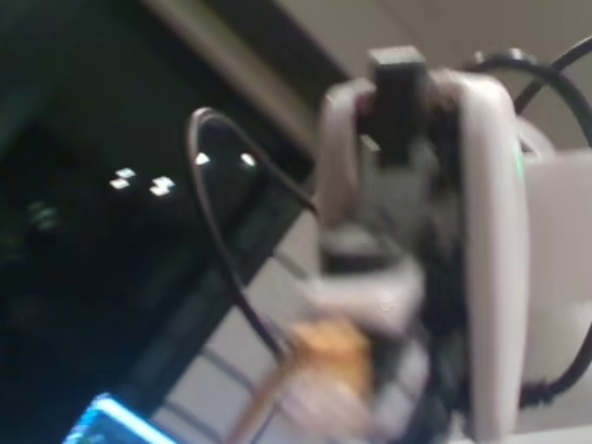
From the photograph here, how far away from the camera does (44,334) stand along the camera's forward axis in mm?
3413

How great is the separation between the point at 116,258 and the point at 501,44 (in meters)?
1.548

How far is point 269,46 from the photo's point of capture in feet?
11.532

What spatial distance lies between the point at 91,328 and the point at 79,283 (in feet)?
0.549

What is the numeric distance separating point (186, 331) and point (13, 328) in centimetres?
59.0

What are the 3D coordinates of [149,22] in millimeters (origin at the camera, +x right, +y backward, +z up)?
(-529, -3624, 725)

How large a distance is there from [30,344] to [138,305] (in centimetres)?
38.9

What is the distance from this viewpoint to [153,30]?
11.892ft

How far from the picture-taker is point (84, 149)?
351.9cm

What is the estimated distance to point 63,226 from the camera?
3.477 meters

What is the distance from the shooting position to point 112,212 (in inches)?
139.22

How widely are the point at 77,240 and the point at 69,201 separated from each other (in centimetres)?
14.1

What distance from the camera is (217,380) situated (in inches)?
138.07

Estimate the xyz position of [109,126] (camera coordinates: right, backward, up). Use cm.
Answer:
(-66.8, -355.3, 34.1)

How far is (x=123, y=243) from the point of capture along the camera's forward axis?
3.537m

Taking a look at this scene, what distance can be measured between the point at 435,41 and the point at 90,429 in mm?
1761

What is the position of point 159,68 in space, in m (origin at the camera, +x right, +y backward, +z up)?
(-0.498, -3.628, 0.563)

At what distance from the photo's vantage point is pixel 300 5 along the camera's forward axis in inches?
130.69
